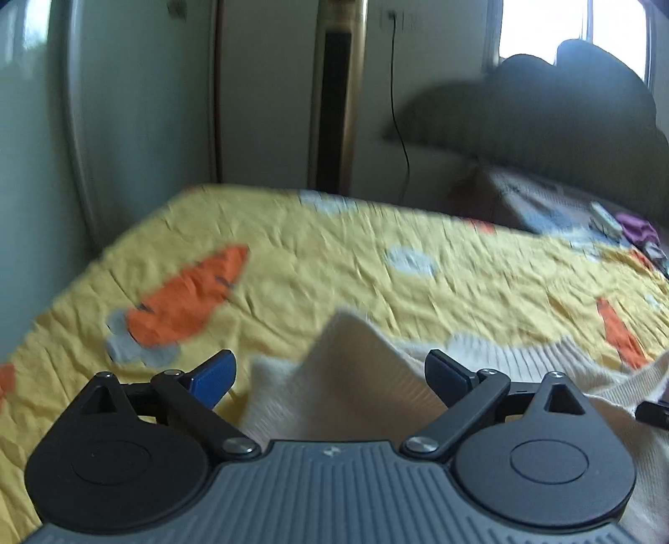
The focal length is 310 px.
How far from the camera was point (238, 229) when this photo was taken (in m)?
0.449

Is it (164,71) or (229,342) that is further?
(164,71)

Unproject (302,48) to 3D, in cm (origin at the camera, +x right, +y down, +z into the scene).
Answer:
(-11.6, -93.5, 102.6)

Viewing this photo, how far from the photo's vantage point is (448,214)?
128.3cm

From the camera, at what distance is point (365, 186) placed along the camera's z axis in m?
1.317

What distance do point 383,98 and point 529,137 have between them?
67.7 centimetres

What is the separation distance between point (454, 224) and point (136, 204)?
2.897 feet

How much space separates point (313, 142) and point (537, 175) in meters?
1.073

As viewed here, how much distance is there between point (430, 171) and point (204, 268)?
1.143 metres

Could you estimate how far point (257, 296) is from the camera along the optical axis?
33.2 cm

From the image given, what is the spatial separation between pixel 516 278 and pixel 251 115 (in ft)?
4.062

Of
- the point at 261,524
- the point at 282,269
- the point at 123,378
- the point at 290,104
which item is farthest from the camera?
the point at 290,104

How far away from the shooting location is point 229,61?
42.12 inches

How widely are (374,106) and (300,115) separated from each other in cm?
30.7

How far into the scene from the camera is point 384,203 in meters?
1.343

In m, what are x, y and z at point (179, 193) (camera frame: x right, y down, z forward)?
(-0.579, -0.317, 1.068)

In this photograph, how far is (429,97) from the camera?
1076 mm

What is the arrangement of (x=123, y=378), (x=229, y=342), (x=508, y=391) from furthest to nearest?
(x=229, y=342) → (x=123, y=378) → (x=508, y=391)

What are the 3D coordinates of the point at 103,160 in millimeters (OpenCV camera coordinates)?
(-595, -305, 616)

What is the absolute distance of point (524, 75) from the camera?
93.1 cm

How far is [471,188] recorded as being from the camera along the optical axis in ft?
3.691

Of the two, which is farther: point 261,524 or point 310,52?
point 310,52
